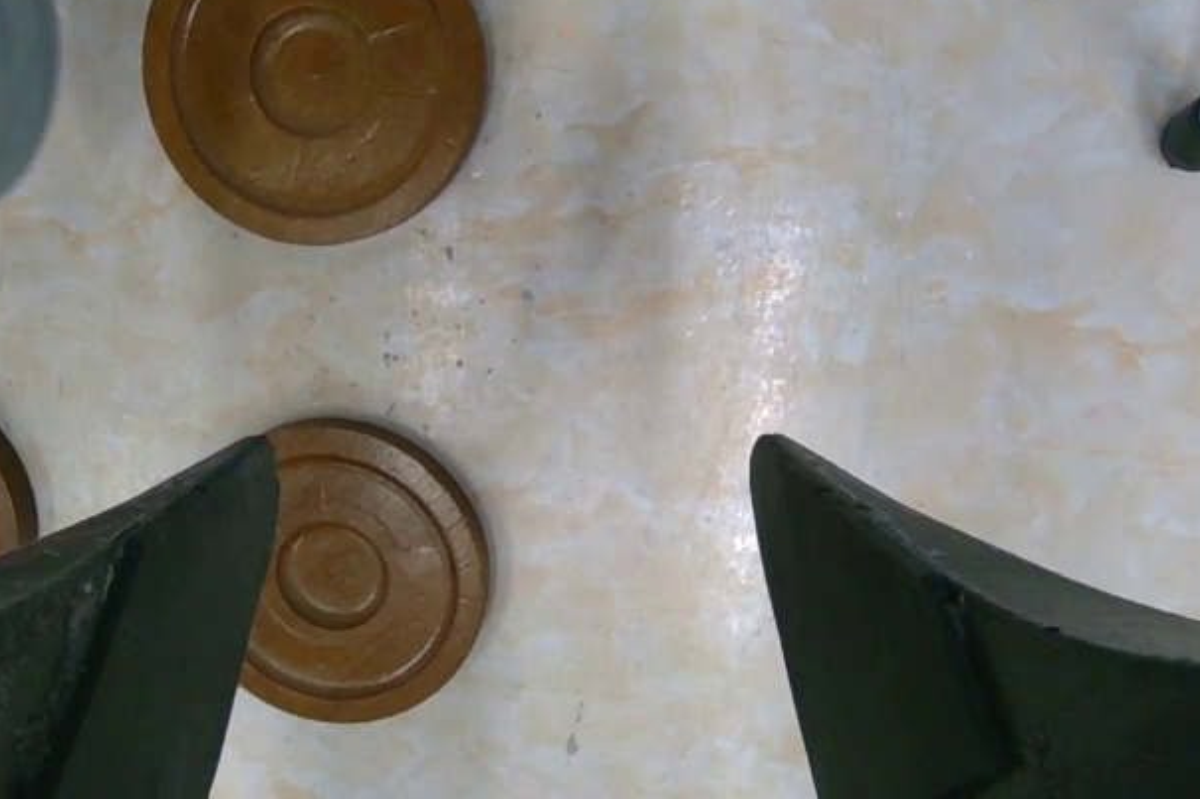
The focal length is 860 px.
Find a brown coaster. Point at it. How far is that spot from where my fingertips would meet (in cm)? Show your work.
Where the fingertips would meet: pixel (513, 447), depth ≈ 14.9 cm
Brown coaster: pixel (316, 66), depth ≈ 27.2 cm
Forward = object depth - fingertip depth = 27.2 - 14.9 = 12.3 cm
Right of the fingertips ≈ -6.6 cm
Down from the fingertips ≈ -10.4 cm
Distance = √(forward² + right² + down²) = √(12.3² + (-6.6)² + (-10.4)²) = 17.4 cm
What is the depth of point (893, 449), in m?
0.282
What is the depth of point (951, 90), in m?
0.262
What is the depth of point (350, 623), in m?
0.304
